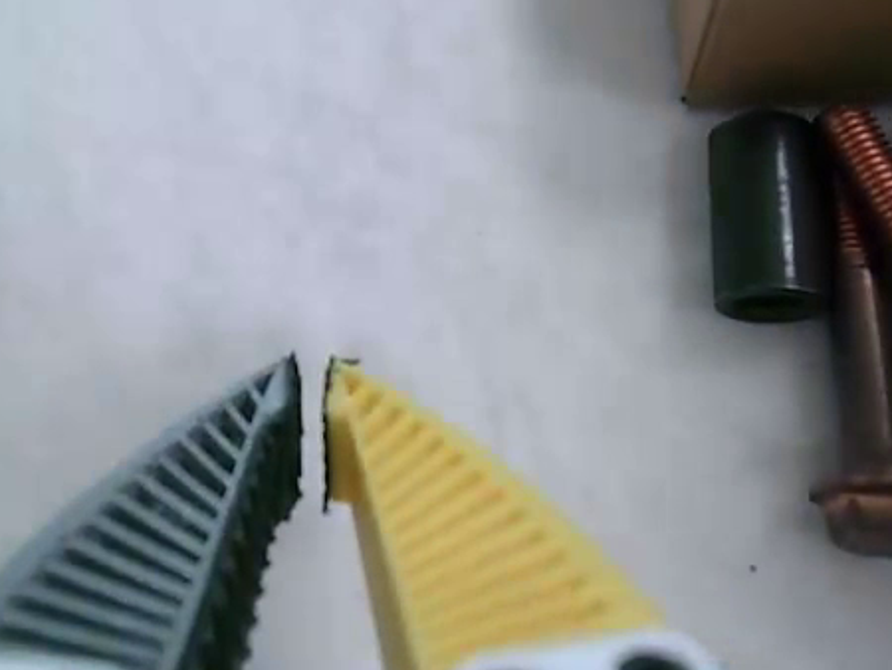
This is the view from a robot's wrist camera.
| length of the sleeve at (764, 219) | 4.2 cm. |
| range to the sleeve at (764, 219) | 17.3 cm. |
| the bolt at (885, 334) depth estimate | 16.3 cm. |
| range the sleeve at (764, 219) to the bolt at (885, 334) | 2.9 cm. |
